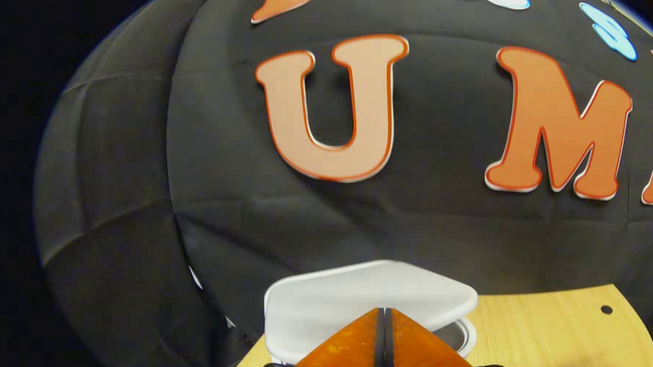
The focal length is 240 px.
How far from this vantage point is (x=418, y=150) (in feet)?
1.272

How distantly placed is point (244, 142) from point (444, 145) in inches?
16.96

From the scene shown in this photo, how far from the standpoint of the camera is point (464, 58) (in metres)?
0.302

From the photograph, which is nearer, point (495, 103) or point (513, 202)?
point (495, 103)

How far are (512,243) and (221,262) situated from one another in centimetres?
78.1

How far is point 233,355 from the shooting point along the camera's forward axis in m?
0.593

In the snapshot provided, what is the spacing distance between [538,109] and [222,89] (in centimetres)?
67.3

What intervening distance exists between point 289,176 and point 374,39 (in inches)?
14.33

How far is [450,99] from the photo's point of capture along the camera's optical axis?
33.7 centimetres

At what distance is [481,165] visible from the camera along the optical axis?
35.1 centimetres

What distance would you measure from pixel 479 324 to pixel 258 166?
27.33 inches

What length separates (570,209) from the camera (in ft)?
0.952

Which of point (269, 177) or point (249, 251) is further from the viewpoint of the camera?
point (249, 251)

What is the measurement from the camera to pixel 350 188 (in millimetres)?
469

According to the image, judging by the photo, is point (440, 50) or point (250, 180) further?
point (250, 180)

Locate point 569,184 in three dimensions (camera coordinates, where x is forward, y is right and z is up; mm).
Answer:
(276, 469, 18)

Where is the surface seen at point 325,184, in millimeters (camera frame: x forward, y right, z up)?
(490, -2, -2)

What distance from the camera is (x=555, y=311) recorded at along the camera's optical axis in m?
0.309

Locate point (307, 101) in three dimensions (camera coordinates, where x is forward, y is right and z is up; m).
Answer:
(0.451, -0.046, 0.187)

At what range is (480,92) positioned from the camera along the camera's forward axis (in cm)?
31.0

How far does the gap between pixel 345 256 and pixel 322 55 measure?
1.707 ft
